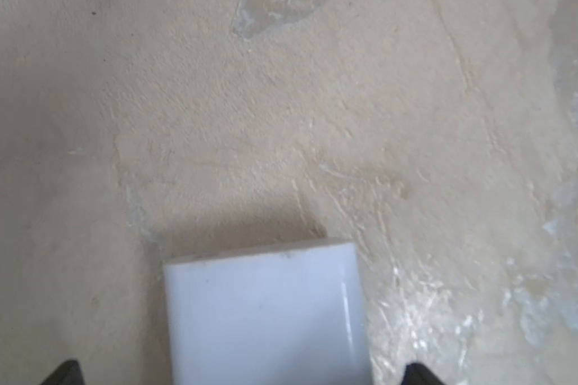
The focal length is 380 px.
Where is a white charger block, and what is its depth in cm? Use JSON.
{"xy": [271, 357], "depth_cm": 9.1}
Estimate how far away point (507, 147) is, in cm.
12.4
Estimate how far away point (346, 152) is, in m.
0.124
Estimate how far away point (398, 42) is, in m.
0.130
